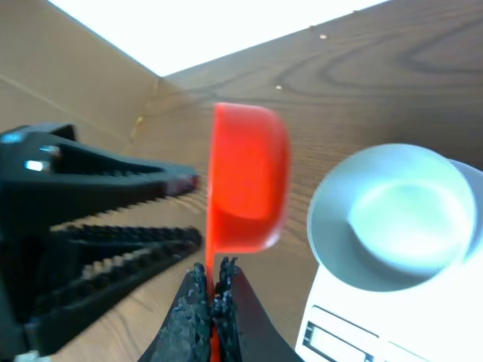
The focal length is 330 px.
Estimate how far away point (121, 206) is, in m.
0.12
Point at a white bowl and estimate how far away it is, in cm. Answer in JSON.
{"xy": [392, 219], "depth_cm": 28.2}
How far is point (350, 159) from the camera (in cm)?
28.3
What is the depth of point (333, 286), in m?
0.31
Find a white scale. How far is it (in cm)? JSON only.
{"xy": [453, 320], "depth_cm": 23.6}
